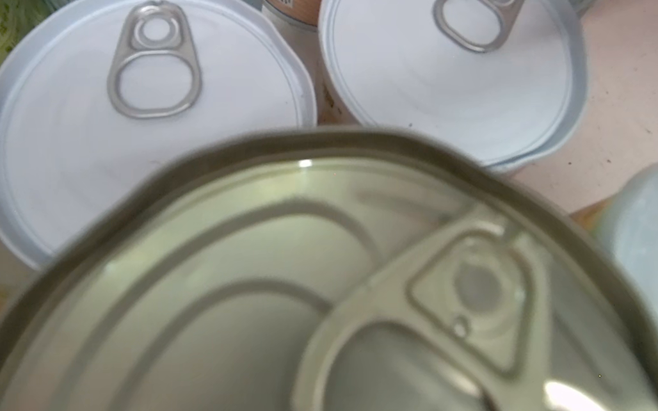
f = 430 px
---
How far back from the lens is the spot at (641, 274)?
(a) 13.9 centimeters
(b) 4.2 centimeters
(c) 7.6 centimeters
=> (c) 7.6 centimeters
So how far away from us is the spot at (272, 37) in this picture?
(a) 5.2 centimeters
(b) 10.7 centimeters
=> (b) 10.7 centimeters
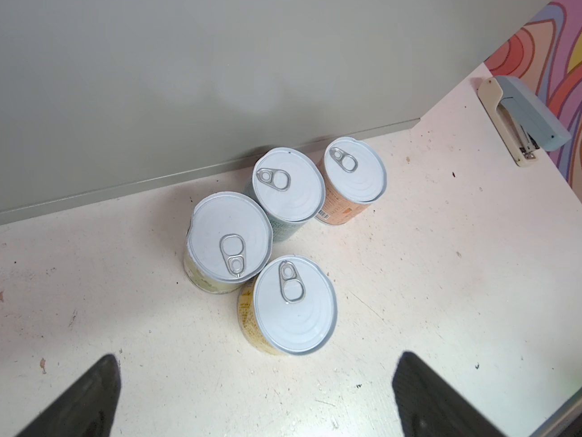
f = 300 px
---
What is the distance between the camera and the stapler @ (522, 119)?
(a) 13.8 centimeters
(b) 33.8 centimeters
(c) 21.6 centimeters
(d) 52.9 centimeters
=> (d) 52.9 centimeters
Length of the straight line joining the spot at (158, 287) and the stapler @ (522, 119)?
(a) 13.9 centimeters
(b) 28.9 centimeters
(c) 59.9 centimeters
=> (c) 59.9 centimeters
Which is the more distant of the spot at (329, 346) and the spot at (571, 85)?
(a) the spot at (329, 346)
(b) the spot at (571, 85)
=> (b) the spot at (571, 85)
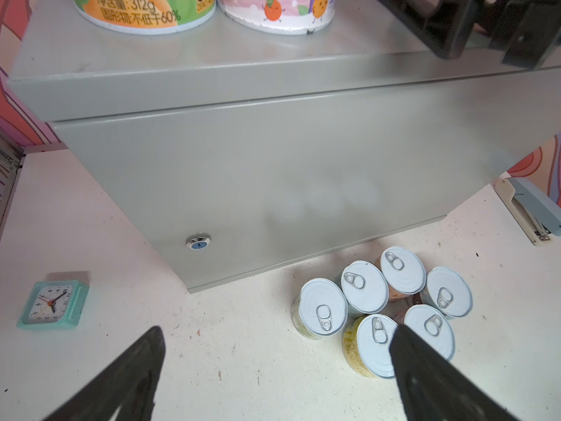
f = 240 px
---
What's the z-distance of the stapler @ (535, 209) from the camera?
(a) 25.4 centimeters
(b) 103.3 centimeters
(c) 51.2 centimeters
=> (c) 51.2 centimeters
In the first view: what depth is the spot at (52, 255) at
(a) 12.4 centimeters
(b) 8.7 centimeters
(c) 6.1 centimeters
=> (b) 8.7 centimeters
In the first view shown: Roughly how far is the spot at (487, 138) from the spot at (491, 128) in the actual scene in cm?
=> 0.3 centimeters.
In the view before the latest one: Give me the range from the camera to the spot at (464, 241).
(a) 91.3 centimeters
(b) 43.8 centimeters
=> (b) 43.8 centimeters
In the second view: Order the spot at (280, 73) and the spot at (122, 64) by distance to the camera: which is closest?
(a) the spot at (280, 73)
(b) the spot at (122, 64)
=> (b) the spot at (122, 64)
